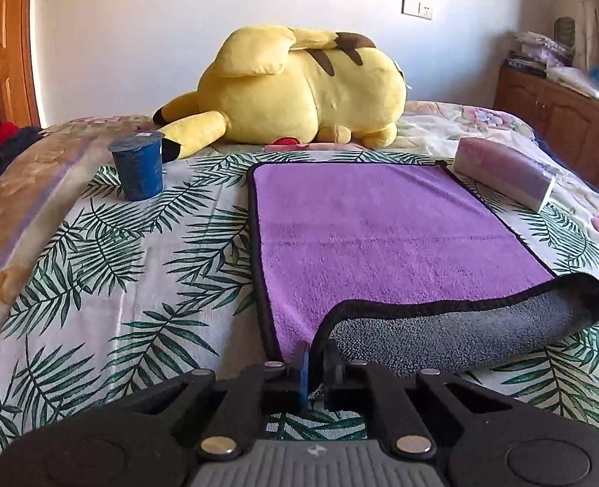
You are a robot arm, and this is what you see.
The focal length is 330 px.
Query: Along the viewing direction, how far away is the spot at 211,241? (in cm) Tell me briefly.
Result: 28.5 cm.
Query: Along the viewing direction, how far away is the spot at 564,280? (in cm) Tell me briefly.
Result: 19.7 cm.
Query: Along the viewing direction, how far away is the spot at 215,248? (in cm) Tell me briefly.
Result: 27.7 cm.
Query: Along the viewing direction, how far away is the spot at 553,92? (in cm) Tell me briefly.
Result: 112.5 cm.
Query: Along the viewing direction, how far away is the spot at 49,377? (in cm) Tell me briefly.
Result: 15.8 cm.
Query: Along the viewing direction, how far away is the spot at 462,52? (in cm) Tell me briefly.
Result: 141.5 cm.
